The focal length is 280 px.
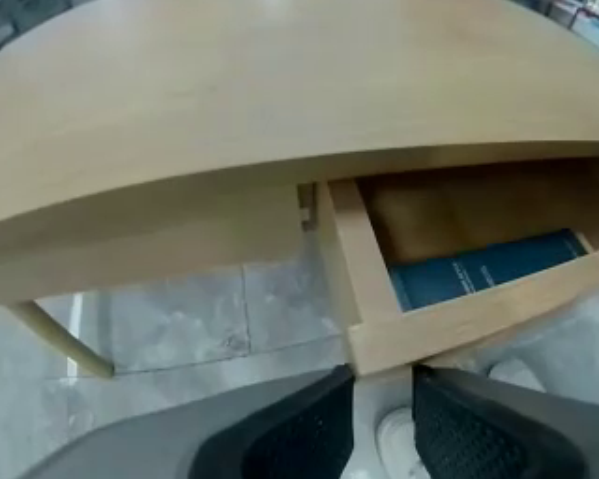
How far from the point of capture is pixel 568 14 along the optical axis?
0.913 metres

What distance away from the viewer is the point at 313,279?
0.574m

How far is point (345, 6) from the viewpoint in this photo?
21.9 centimetres

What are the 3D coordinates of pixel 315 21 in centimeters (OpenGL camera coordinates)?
(0.4, 17.2, -19.4)

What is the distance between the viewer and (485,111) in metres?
0.124

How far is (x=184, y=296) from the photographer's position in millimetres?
583

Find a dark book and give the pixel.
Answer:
(489, 270)

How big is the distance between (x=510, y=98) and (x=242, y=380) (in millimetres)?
540

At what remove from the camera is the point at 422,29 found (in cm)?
19.1

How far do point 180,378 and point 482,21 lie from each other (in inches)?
27.63

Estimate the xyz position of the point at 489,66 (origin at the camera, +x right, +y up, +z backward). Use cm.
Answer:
(13.2, 13.0, -15.6)

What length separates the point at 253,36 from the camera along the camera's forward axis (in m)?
0.178

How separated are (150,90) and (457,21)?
0.285 metres

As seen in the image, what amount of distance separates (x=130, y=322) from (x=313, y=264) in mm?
396

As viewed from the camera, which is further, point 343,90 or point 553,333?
point 553,333

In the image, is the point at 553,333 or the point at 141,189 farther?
the point at 553,333

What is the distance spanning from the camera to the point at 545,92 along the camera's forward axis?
13.9cm

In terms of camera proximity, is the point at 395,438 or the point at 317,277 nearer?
the point at 395,438
